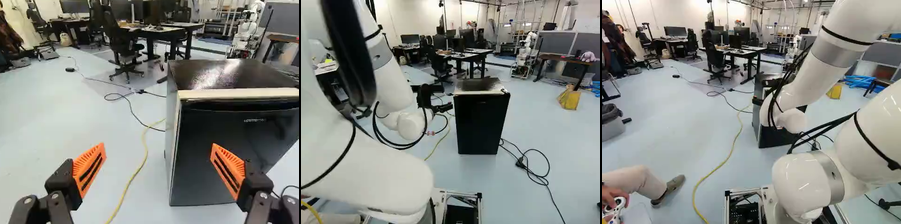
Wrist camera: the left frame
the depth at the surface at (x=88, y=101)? Maybe 1.929 m.
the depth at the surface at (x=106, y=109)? Maybe 1.749 m.
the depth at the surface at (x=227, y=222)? Maybe 0.736 m.
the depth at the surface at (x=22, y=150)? Maybe 1.271 m.
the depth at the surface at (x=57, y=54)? Maybe 3.948 m.
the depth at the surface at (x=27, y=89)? Maybe 2.349 m.
